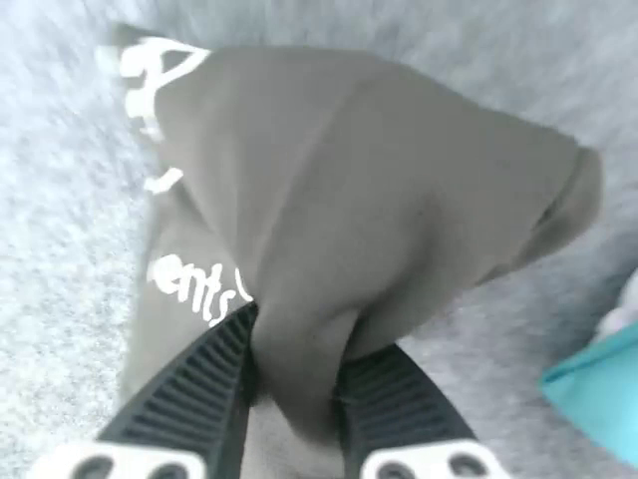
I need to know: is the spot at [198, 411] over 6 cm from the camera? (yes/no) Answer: yes
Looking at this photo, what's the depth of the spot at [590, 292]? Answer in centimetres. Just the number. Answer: 18.7
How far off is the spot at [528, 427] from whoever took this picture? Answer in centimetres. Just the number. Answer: 20.8
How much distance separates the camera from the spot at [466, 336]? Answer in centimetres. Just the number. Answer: 19.8
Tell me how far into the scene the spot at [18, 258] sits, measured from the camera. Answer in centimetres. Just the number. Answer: 20.8
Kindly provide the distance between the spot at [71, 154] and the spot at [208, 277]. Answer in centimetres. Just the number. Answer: 8.1
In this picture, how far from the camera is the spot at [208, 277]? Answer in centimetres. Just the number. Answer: 17.9
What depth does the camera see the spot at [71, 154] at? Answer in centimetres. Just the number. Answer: 19.1
